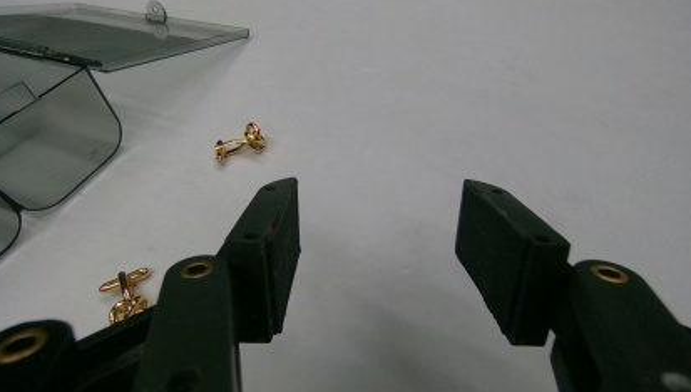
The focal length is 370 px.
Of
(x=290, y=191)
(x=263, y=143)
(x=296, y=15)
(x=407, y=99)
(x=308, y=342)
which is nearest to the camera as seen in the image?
(x=290, y=191)

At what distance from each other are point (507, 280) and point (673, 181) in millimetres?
144

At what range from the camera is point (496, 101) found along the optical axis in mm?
204

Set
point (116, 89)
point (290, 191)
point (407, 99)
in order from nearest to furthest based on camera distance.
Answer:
1. point (290, 191)
2. point (407, 99)
3. point (116, 89)

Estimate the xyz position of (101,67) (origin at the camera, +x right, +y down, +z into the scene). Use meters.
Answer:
(-0.114, -0.060, 0.169)

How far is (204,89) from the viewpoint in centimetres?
22.5

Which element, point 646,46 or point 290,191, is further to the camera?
point 646,46

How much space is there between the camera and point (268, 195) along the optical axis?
0.307 feet

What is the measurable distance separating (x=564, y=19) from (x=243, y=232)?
0.295 m

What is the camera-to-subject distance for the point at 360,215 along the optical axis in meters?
0.158

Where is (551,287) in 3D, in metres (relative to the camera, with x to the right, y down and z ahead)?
(0.041, 0.018, 0.073)

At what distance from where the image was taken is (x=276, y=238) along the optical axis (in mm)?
77

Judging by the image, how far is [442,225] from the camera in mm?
153

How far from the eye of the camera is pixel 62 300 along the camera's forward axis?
0.454 ft

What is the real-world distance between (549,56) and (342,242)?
0.191 m

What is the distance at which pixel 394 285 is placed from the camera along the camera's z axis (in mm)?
136

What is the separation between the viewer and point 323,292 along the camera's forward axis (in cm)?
13.6

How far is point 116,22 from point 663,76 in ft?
1.271

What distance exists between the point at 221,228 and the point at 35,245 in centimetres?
8.0

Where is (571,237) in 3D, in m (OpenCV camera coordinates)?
(0.091, 0.017, 0.146)

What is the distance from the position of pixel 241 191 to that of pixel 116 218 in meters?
0.056

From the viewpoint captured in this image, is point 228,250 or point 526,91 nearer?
point 228,250

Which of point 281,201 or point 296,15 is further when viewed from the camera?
point 296,15
